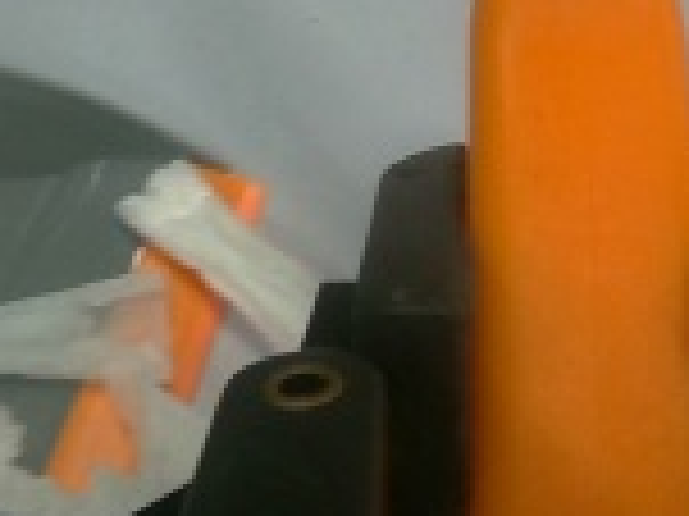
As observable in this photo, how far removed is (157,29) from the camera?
22.9 centimetres

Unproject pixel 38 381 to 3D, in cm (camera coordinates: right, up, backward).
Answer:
(-5.3, -2.1, -18.7)

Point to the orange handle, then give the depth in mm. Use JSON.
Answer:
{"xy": [577, 84], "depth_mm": 91}

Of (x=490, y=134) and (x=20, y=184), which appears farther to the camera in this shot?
(x=20, y=184)

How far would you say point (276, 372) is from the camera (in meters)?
0.07

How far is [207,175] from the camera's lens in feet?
0.66

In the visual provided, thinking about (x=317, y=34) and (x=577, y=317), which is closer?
(x=577, y=317)

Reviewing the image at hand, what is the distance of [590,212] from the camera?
86mm

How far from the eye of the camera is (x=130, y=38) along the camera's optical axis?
229 mm

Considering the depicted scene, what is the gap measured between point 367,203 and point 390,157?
0.038 feet

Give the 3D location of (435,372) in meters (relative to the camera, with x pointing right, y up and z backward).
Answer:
(0.007, -0.009, -0.078)

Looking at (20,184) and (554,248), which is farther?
(20,184)

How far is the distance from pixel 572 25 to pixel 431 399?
4.0cm

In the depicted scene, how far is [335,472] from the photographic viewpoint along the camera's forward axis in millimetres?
64

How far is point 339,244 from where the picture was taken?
0.19 metres

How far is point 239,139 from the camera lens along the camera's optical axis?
0.683 ft

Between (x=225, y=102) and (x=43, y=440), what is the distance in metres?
0.08

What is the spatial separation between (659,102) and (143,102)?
14.9 cm
